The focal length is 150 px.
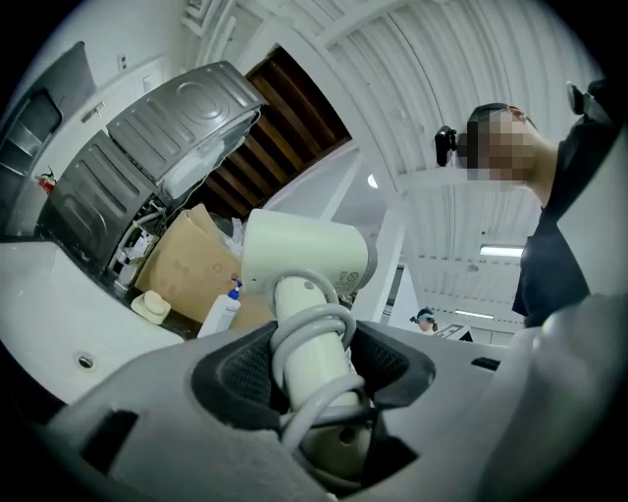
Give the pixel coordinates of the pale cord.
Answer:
(312,329)

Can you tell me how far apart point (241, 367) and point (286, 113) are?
1977 millimetres

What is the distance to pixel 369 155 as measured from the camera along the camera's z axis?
1.380 meters

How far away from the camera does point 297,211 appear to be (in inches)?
54.26

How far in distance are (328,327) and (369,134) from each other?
1.701 meters

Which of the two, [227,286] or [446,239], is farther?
[446,239]

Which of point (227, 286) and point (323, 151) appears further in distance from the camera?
point (323, 151)

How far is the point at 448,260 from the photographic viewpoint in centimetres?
223.6

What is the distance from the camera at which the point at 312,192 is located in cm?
143.4

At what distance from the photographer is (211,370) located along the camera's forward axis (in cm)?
4.4

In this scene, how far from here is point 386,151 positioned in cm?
130.5

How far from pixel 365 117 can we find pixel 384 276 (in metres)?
1.556

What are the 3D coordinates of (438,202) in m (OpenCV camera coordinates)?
(1.687, -0.636, 1.599)

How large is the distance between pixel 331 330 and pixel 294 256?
6.0cm

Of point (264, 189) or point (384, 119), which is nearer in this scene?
point (384, 119)

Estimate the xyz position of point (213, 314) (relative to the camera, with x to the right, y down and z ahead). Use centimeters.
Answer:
(-27.0, 17.6, 33.6)

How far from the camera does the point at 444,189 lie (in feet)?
4.648

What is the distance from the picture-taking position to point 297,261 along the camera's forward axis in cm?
11.4
